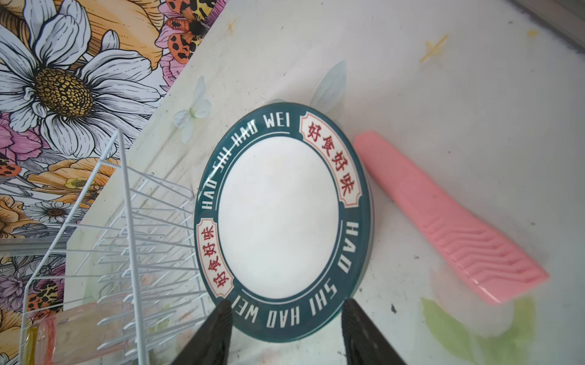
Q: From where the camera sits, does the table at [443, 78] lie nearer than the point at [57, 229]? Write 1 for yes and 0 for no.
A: 1
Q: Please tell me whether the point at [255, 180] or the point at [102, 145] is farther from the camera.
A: The point at [102, 145], it's more distant.
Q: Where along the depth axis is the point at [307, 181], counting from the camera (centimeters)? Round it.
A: 19 centimetres, roughly.
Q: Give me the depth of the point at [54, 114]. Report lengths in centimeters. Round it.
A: It's about 41 centimetres away.
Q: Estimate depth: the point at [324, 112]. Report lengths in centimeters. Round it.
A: 22 centimetres or so.
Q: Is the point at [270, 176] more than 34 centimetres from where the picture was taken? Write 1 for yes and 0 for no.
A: 0
